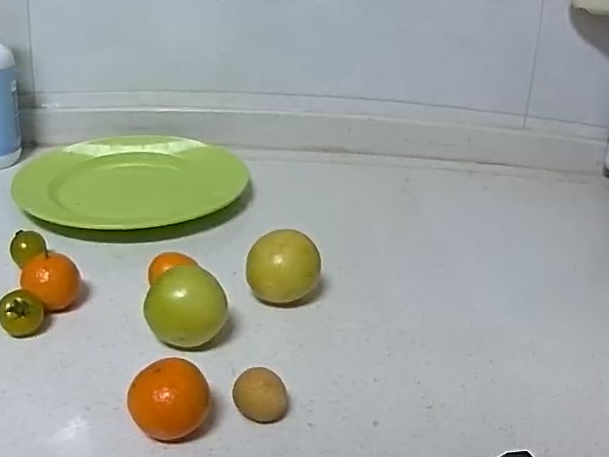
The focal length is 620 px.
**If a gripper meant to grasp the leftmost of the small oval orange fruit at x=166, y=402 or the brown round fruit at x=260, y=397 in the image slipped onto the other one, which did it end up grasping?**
the brown round fruit

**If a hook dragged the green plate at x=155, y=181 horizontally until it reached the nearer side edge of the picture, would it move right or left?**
left

